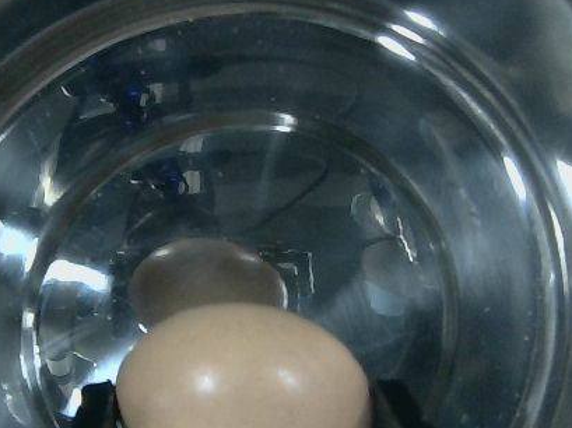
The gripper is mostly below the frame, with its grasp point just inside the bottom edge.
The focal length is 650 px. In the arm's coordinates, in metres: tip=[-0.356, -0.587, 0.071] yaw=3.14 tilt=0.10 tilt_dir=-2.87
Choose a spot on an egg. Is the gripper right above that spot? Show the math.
Egg: pixel (245, 400)
Going straight down, the gripper lands at: (241, 418)
Offset right in the picture ≈ -0.002 m
Offset up in the picture ≈ 0.013 m
Picture right, in the arm's axes = (cos(yaw), sin(yaw)) = (cos(3.14), sin(3.14)) = (-1.000, 0.002)
Picture up, in the arm's axes = (-sin(yaw), cos(yaw)) = (-0.002, -1.000)
Move = offset right × picture right + offset up × picture up = -0.002 × (-1.000, 0.002) + 0.013 × (-0.002, -1.000) = (0.002, -0.013) m
New position = tip + move = (-0.356, -0.587) + (0.002, -0.013) = (-0.354, -0.600) m
Length of the move = √(0.002² + (-0.013)²) = 0.013 m
Lined up (within 0.02 m)? 0.013 < 0.02, so yes
